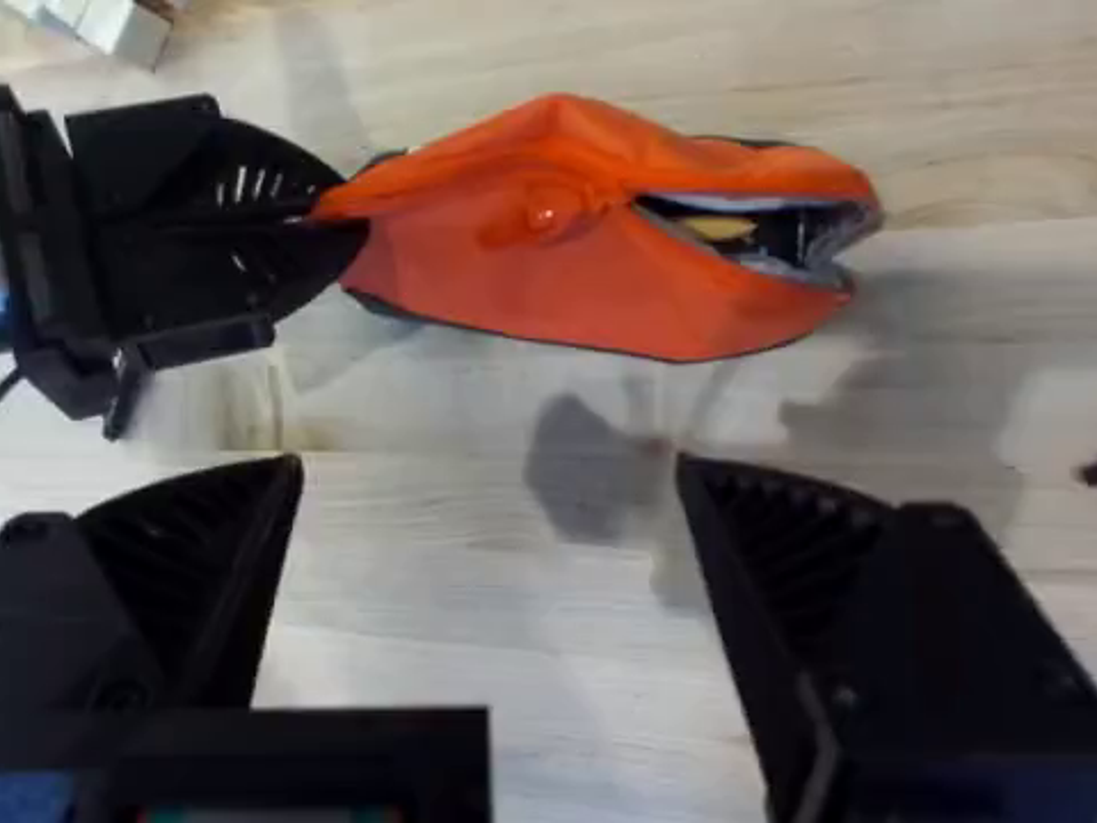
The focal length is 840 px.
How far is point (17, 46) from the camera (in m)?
0.51
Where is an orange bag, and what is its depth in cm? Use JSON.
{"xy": [586, 229], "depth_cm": 30.3}
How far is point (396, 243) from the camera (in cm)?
33.9
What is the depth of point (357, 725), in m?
0.10
